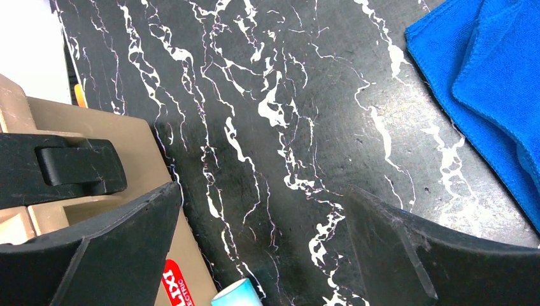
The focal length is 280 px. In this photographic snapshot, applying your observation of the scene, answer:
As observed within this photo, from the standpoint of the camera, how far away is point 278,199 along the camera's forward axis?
28.7 centimetres

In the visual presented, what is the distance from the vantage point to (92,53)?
0.394 meters

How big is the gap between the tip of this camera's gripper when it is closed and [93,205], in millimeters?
144

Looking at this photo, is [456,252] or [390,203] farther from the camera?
[390,203]

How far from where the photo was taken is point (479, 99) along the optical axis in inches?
8.21

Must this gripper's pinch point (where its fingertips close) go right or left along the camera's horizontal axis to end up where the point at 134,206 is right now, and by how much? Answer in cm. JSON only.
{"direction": "left", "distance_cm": 4.8}

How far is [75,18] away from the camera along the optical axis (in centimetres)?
40.7

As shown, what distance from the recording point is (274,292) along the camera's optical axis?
11.44 inches

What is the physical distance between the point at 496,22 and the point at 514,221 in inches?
5.84

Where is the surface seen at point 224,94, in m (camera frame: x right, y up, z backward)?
(-0.046, 0.069, -0.310)

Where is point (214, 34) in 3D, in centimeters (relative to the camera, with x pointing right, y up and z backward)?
(-5.8, 13.8, -31.4)

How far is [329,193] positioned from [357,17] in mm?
167

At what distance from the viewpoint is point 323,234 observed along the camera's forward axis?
0.883ft

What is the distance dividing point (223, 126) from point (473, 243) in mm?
267

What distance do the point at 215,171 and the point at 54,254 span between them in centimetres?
25.5

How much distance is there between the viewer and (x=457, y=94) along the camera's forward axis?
210 mm

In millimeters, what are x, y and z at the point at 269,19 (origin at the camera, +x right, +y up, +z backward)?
(5, 143, -288)

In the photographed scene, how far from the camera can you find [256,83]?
0.294 m

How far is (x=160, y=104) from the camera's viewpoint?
34.6cm

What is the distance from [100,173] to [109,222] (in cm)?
14.9

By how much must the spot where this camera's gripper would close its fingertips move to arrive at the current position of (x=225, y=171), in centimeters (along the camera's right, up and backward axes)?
(-4.3, -0.1, -16.2)

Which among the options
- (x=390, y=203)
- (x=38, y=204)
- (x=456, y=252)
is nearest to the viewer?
(x=456, y=252)

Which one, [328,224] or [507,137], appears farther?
[328,224]

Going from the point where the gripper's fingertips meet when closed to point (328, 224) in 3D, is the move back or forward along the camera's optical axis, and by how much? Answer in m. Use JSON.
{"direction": "forward", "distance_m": 0.118}

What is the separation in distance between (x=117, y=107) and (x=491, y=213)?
0.430 metres

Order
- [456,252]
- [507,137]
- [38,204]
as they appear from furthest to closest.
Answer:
[507,137] → [38,204] → [456,252]
